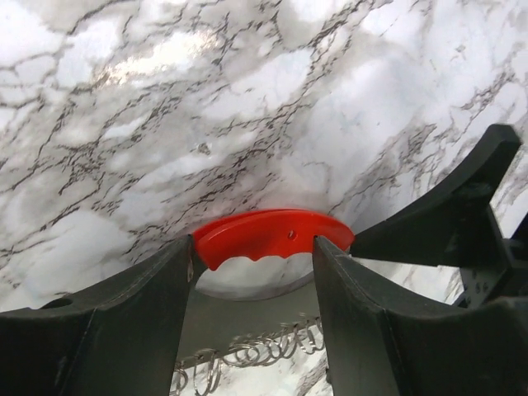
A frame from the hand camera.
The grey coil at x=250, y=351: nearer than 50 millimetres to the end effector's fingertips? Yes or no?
No.
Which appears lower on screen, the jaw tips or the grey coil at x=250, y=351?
The grey coil at x=250, y=351.
